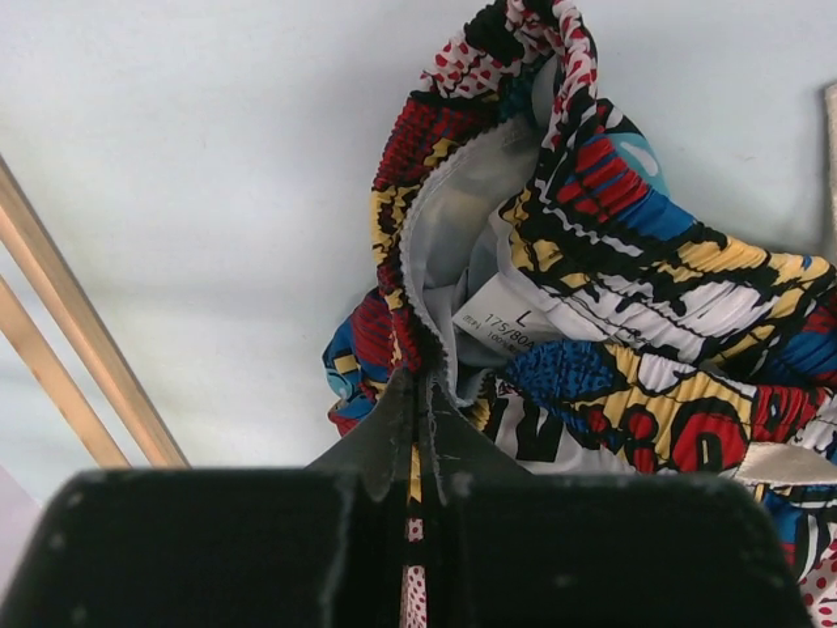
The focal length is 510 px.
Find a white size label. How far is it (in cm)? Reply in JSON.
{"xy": [498, 317], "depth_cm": 14.1}
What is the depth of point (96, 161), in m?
0.214
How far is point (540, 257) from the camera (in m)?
0.122
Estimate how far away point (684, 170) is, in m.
0.143
